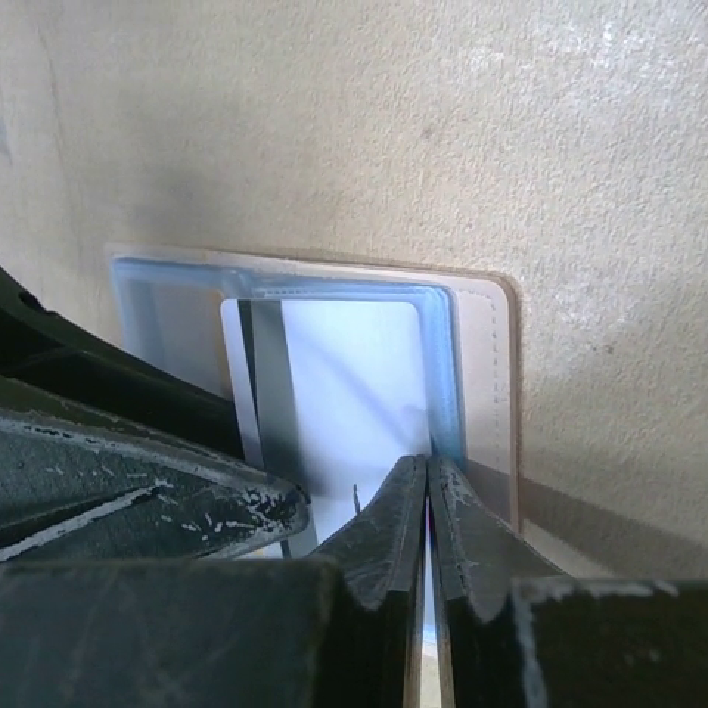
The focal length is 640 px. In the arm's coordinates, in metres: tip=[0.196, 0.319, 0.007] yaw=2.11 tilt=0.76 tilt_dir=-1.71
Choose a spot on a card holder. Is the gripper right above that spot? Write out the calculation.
Card holder: at (486, 370)
Going straight down, the gripper lands at: (452, 461)
Gap right in the picture ≈ 0.010 m
Gap up in the picture ≈ 0.026 m
Picture right, in the arm's axes = (cos(yaw), sin(yaw)) = (cos(2.11), sin(2.11)) = (-0.513, 0.858)
Picture up, in the arm's axes = (-sin(yaw), cos(yaw)) = (-0.858, -0.513)
Move = gap right × picture right + gap up × picture up = 0.010 × (-0.513, 0.858) + 0.026 × (-0.858, -0.513) = (-0.027, -0.005) m
Target = tip + move = (0.196, 0.319) + (-0.027, -0.005) = (0.169, 0.314) m
Distance to move = √((-0.027)² + (-0.005)²) = 0.027 m
Lined up (within 0.02 m)? 0.027 ≥ 0.02, so no
